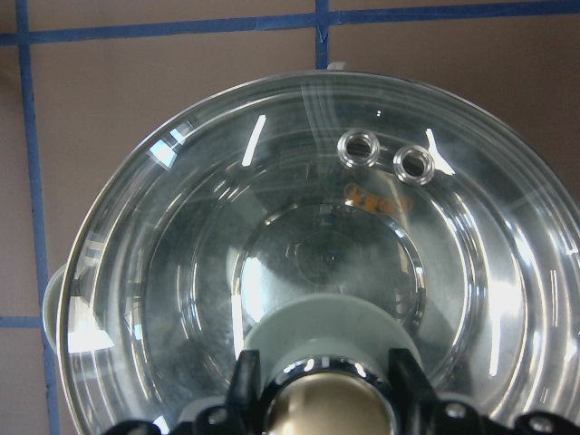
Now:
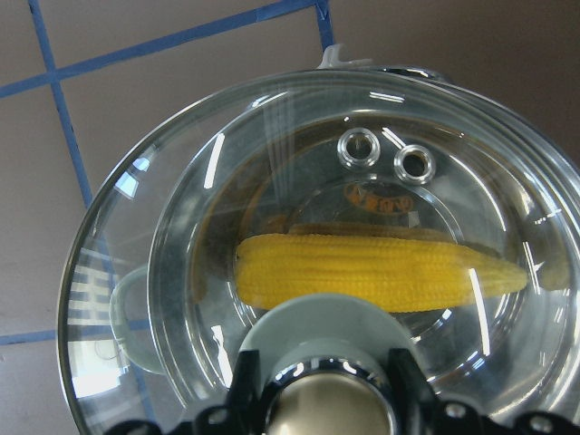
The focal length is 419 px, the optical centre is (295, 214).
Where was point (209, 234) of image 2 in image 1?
[175, 230]
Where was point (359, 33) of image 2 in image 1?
[354, 62]
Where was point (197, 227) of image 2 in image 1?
[164, 219]
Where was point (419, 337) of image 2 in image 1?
hidden
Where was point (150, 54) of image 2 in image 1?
[137, 38]
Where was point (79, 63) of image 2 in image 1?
[56, 31]
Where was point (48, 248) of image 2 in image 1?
out of view
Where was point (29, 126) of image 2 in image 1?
out of view
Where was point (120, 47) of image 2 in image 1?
[106, 24]
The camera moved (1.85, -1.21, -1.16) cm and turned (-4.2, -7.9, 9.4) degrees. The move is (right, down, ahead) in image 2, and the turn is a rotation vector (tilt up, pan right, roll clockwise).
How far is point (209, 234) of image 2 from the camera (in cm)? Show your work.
Same point in image 1: (175, 230)
Lens distortion: small
Without the rotation = (175, 230) rotated by (4.2, 7.9, -9.4) degrees = (237, 214)
Disparity in x = 237 - 209 = 28 px
Pixels from centre = 237 - 295 = -58 px
Depth = (focal length * move right - pixels from centre * move ahead) / disparity = (419 * 1.85 - (-58) * (-1.16)) / 28 = (775.15 - 67.28) / 28 = 707.87 / 28 = 25.3 cm
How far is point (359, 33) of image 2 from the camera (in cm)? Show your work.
Same point in image 1: (354, 62)
Lens distortion: small
Without the rotation = (354, 62) rotated by (4.2, 7.9, -9.4) degrees = (387, 9)
Disparity in x = 387 - 359 = 28 px
Pixels from centre = 387 - 295 = 92 px
Depth = (focal length * move right - pixels from centre * move ahead) / disparity = (419 * 1.85 - 92 * (-1.16)) / 28 = (775.15 - (-106.72)) / 28 = 881.87 / 28 = 31.5 cm
